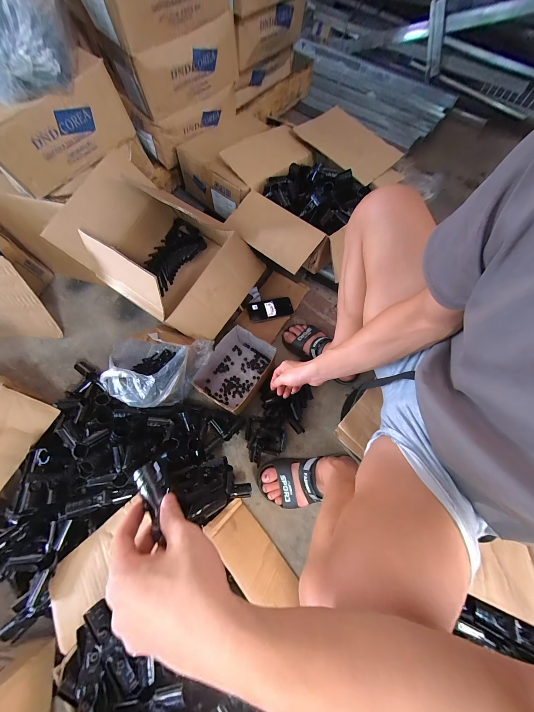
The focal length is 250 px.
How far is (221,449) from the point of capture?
67.8 cm

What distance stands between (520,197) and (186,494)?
0.689m

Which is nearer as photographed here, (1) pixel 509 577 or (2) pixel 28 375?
(1) pixel 509 577

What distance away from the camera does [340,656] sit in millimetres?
168

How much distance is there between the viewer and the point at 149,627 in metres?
0.176

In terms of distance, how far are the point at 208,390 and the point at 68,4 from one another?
3.500 feet

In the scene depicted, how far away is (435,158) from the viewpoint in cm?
119.0

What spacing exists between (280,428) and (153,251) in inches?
27.94

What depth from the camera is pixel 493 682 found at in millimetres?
173

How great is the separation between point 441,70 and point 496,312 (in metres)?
1.642

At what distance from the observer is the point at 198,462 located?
2.005ft

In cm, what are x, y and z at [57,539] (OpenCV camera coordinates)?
(-42.1, 36.9, 50.2)

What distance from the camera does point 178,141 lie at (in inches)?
32.30

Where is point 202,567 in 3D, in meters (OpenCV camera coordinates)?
(-0.050, 0.164, 0.194)

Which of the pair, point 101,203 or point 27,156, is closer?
point 27,156

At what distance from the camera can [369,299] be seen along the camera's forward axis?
0.495 metres

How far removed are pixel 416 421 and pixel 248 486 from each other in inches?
16.05

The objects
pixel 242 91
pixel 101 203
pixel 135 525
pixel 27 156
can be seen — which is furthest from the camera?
pixel 242 91

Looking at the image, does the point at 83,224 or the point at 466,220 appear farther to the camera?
the point at 83,224

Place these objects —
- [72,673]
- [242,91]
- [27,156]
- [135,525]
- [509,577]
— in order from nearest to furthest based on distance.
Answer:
[135,525] → [72,673] → [509,577] → [27,156] → [242,91]

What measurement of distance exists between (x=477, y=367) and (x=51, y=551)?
78.2cm

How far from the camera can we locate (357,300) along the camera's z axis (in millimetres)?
534

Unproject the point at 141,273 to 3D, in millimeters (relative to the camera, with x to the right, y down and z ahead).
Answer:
(-287, -190, 573)
